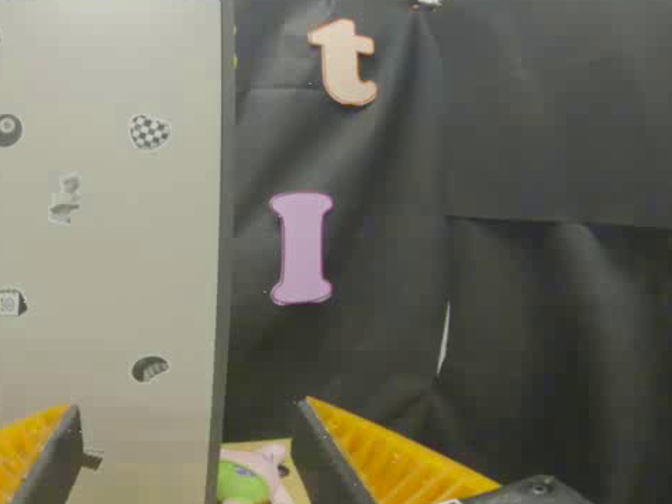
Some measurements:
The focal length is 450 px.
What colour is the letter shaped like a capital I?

It is light purple with a darker outline.

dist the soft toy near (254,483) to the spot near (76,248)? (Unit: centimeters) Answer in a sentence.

It comes to 57.9 centimetres.

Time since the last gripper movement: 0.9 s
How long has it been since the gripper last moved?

0.9 s

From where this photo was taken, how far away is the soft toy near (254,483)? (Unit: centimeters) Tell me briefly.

Looks like 71.1 centimetres.

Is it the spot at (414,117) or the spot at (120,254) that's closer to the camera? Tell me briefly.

Going with the spot at (120,254).

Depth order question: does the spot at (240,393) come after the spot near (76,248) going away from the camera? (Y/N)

Y

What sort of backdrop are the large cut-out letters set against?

Black sheet-like material

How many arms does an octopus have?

Eight arms

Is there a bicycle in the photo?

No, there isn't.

